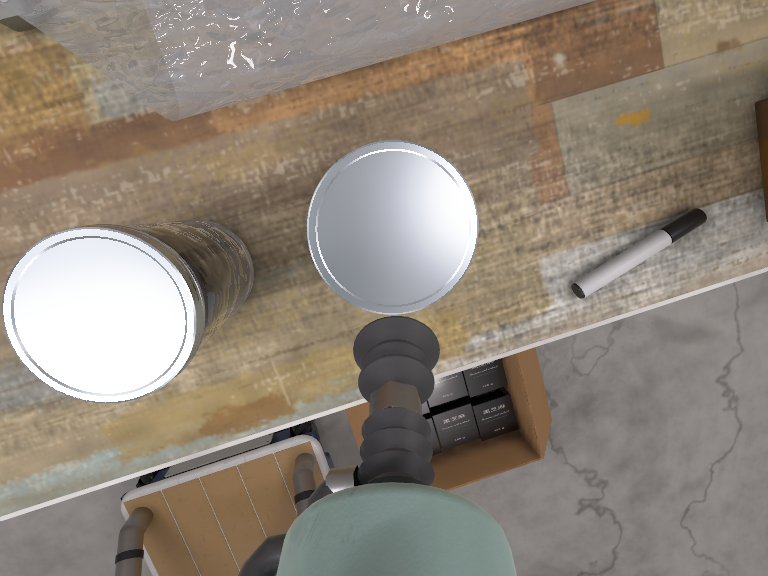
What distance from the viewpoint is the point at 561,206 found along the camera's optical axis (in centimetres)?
39.3

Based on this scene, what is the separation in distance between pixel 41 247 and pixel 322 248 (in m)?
0.13

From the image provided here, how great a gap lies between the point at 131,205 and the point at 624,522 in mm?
1662

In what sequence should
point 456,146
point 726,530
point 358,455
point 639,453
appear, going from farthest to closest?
point 726,530 → point 639,453 → point 358,455 → point 456,146

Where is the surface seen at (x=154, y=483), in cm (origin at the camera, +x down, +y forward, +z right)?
(48.5, 106.3, -56.9)

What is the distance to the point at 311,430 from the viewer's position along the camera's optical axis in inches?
44.92

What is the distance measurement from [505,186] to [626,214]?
0.399 feet

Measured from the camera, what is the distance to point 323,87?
353mm

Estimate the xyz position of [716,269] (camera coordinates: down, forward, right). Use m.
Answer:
(-0.018, 0.422, 0.328)

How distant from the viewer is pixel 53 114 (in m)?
0.34

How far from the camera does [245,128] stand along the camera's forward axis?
1.157ft

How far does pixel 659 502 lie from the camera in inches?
54.97

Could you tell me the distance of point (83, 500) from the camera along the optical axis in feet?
3.89

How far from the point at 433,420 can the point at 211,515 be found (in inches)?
24.07

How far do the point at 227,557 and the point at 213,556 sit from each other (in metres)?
0.04

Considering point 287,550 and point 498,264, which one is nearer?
point 287,550

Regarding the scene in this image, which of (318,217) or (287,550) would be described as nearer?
(287,550)

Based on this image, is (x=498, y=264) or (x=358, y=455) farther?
(x=358, y=455)

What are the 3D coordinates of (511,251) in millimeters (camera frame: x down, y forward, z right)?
(-34, 396, 118)

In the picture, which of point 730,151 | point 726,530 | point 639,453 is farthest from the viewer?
point 726,530

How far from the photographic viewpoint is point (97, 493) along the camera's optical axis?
1.19 m

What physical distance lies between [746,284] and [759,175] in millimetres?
1143

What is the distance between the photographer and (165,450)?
1.299 feet
